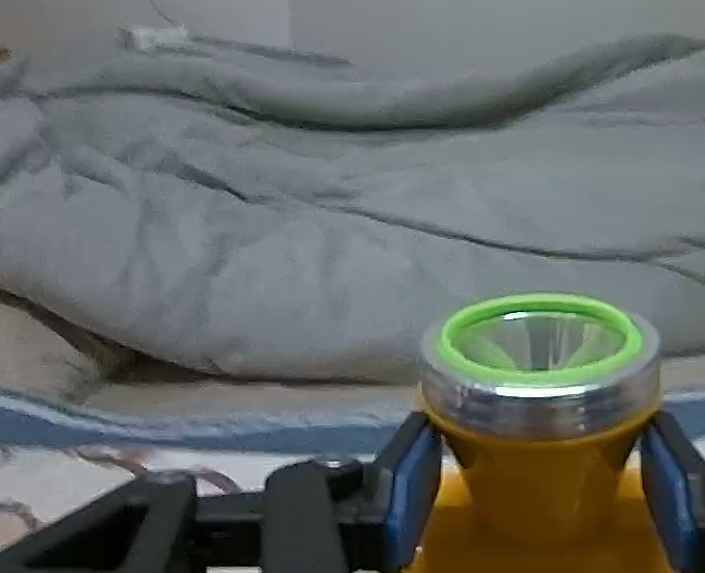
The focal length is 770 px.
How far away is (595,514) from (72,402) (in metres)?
0.79

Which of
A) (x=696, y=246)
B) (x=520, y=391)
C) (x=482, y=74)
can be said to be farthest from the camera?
(x=482, y=74)

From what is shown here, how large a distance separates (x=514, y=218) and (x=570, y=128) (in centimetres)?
23.6

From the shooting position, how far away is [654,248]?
739 mm

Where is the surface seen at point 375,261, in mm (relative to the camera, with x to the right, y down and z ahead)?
(24, -25, 797)

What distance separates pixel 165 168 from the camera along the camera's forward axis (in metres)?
0.91

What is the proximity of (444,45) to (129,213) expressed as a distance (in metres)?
0.62

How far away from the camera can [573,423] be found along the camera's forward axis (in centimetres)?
10.7

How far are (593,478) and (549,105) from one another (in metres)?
1.00

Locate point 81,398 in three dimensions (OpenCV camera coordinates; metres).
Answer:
(-0.308, 0.125, 0.826)

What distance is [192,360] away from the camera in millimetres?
810

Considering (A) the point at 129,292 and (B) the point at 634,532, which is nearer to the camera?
(B) the point at 634,532

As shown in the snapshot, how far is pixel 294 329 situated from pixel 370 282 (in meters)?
0.09

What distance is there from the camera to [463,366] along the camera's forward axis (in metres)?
0.12

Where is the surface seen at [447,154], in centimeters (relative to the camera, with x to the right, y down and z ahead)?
(11.2, -15.8, 91.3)

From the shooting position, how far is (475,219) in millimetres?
797

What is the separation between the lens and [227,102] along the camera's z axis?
1020mm

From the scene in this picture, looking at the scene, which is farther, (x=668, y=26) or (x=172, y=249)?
(x=668, y=26)

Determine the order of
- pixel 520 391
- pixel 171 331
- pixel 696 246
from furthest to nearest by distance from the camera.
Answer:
pixel 171 331 → pixel 696 246 → pixel 520 391

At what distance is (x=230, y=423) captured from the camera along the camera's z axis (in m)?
0.73

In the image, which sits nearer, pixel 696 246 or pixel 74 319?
pixel 696 246

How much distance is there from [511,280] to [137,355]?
447 mm

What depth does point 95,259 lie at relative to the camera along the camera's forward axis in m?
0.79
